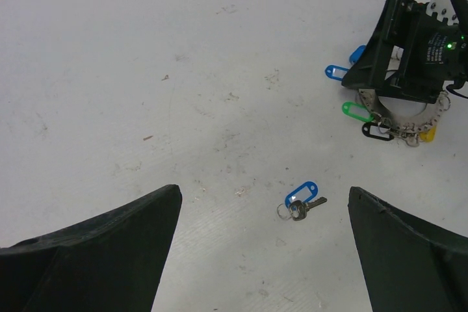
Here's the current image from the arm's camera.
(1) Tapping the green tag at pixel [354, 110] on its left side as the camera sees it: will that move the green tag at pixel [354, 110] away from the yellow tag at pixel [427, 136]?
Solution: no
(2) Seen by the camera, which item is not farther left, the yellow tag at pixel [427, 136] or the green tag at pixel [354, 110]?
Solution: the yellow tag
